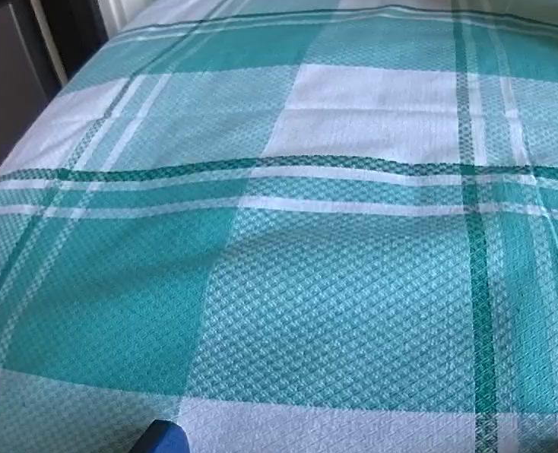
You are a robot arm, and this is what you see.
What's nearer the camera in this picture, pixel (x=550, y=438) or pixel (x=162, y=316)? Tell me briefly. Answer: Pixel (x=550, y=438) is nearer.
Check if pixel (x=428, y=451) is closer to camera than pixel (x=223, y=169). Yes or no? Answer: Yes.
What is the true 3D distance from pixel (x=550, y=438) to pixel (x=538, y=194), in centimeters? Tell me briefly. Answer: That's roughly 9 cm.
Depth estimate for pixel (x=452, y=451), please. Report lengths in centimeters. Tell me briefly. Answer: Estimated at 10 cm.
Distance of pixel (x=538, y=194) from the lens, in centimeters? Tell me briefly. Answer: Pixel (x=538, y=194) sits about 15 cm away.
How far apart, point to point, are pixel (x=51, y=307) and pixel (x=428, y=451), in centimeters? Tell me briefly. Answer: Close to 13 cm.
